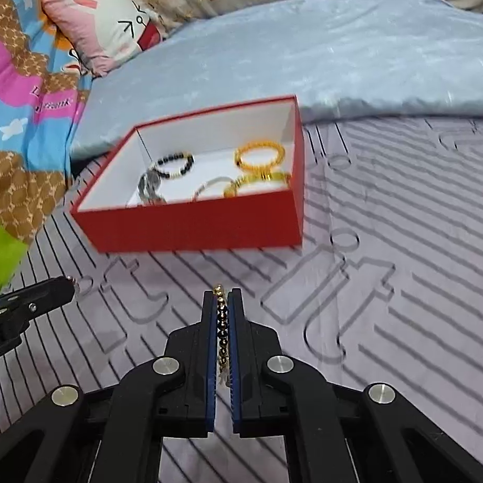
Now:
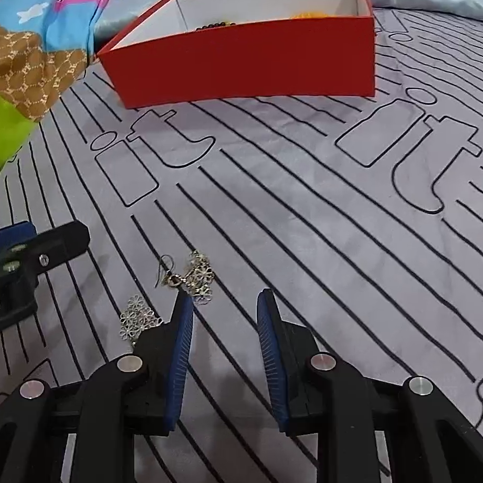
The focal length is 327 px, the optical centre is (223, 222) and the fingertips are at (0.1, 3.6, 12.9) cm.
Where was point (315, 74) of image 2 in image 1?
[249, 233]
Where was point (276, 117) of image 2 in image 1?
[216, 276]
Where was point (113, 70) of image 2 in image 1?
[83, 225]
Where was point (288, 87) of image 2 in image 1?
[227, 244]
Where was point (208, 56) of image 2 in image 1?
[158, 223]
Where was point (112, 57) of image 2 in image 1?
[80, 216]
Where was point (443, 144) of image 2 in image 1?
[356, 292]
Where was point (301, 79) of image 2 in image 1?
[236, 239]
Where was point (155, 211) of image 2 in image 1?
[125, 358]
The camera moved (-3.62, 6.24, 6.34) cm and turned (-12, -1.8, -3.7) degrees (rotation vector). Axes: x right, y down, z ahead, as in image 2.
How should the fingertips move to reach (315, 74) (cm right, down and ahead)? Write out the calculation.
Match in image 1: (249, 233)
Lens distortion: too large to triangulate
Depth: about 21.4 cm
Right of the camera: about 6.7 cm
Down from the camera: about -10.8 cm
Offset = (right, down, depth) - fingertips = (6.7, -10.8, 21.4) - (0.1, 3.6, 12.9) = (6.6, -14.4, 8.5) cm
Would the fingertips close on that exact spot? no
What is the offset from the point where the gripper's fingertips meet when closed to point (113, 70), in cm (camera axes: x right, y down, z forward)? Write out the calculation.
Match in image 1: (83, 225)
Lens distortion: too large to triangulate
Depth: about 25.5 cm
Right of the camera: about -9.8 cm
Down from the camera: about -13.5 cm
Offset = (right, down, depth) - fingertips = (-9.8, -13.5, 25.5) - (0.1, 3.6, 12.9) = (-9.9, -17.1, 12.6) cm
Would the fingertips close on that exact spot? no
